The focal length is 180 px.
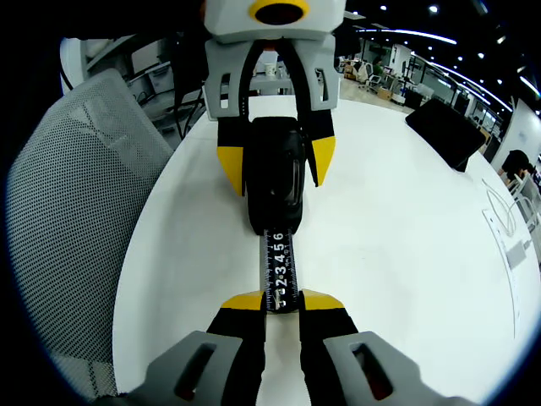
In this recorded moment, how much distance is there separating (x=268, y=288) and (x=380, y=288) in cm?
9.8

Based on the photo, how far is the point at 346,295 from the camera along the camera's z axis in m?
0.127

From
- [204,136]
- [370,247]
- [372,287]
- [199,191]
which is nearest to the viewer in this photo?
[372,287]

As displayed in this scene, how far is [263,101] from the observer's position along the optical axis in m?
0.400

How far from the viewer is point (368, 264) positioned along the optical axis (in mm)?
143

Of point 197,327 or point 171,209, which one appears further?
point 171,209

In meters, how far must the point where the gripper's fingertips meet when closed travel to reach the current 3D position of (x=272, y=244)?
0.037

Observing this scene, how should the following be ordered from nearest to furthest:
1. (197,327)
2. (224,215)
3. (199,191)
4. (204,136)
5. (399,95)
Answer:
(197,327) < (224,215) < (199,191) < (204,136) < (399,95)

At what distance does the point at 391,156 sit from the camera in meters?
0.257

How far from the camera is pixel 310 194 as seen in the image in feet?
0.641

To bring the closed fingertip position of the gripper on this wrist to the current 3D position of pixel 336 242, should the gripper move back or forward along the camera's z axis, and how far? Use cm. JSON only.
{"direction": "forward", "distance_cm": 3.3}

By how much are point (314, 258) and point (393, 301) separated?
0.280 feet

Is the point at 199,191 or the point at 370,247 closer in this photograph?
the point at 370,247

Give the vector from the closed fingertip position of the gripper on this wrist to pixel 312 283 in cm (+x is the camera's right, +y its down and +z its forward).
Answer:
(2.4, -0.1, 0.9)

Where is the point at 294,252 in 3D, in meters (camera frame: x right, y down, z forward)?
(0.015, 0.039, 0.153)

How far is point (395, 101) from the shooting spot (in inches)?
127.94

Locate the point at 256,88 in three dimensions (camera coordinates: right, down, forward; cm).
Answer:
(-11.2, -63.1, 79.6)

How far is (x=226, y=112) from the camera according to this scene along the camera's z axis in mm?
112

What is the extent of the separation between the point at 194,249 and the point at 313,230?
0.113 m

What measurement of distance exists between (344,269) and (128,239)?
251 millimetres

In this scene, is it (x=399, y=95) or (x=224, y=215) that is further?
(x=399, y=95)

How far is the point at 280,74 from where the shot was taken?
90.1cm

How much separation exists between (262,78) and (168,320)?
3.636ft

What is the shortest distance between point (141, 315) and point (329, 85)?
0.799 ft

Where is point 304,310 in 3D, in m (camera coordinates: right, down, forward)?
(0.014, 0.052, 0.080)

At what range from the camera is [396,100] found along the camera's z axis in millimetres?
3219

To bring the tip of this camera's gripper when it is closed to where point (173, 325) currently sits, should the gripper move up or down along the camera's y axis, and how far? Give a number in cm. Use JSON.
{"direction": "down", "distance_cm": 3.4}
